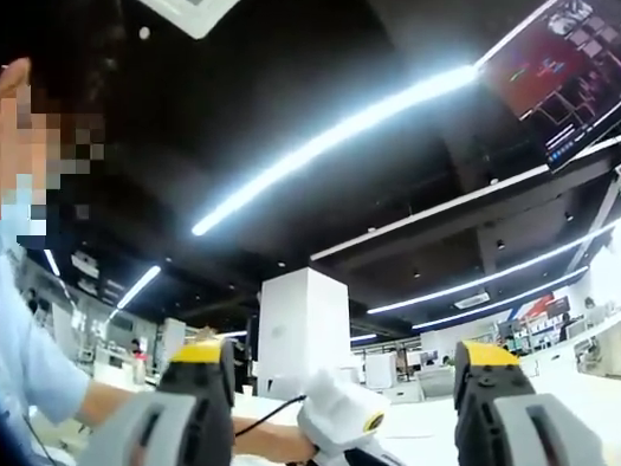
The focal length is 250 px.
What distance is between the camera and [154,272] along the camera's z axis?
4.275 m

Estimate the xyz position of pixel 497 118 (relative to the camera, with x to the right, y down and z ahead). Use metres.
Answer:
(1.904, -1.236, 1.856)

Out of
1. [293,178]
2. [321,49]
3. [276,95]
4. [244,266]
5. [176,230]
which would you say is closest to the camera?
[321,49]

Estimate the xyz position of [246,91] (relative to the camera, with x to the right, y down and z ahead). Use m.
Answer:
(-0.622, -1.279, 1.962)

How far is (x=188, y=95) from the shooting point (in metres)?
1.931

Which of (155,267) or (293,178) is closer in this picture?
(293,178)

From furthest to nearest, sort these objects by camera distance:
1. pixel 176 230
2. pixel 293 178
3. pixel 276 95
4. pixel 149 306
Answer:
pixel 149 306
pixel 176 230
pixel 293 178
pixel 276 95

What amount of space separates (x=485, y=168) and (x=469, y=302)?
3427 millimetres

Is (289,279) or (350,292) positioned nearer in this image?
(289,279)

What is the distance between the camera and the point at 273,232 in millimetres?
3484

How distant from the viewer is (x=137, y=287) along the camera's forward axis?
4653 millimetres

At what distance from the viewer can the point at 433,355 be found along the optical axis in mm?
4188

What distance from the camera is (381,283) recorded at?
4420mm

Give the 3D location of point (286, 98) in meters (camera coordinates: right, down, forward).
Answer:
(-0.249, -1.217, 2.029)

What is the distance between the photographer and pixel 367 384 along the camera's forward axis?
2.307 m

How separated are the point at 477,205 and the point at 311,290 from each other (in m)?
2.593

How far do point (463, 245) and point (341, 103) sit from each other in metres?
2.947

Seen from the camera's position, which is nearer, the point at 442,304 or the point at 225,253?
the point at 225,253

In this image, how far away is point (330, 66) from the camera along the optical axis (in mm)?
1759

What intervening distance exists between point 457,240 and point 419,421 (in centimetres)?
349.0

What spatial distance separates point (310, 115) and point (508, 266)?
4764mm

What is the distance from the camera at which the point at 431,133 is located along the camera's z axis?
7.113 ft

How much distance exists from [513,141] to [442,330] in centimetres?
412.8
